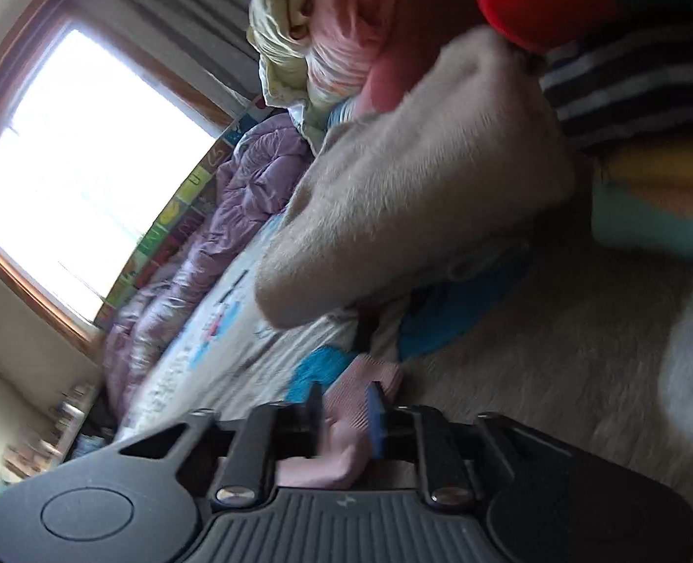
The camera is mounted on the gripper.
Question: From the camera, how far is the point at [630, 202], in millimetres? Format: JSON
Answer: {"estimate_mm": 95}

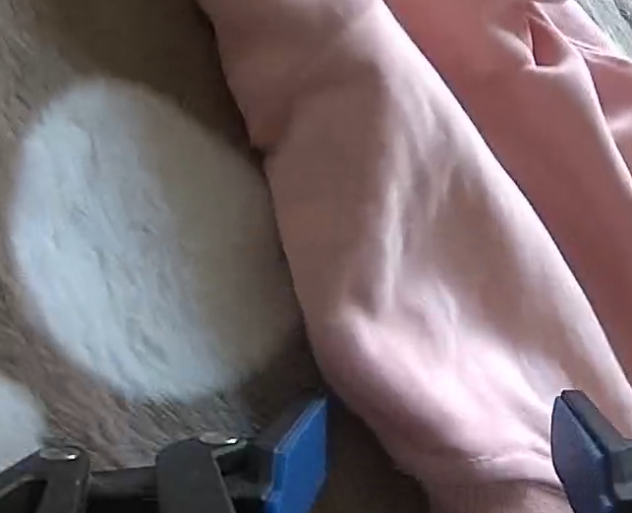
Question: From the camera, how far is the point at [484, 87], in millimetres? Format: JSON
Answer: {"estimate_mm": 207}

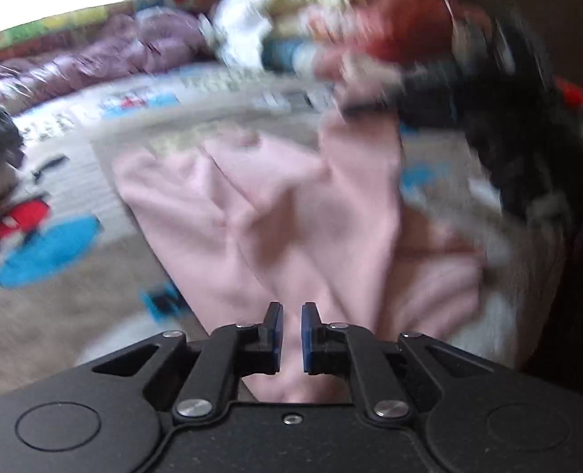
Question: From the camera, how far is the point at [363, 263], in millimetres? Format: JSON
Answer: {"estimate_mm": 221}

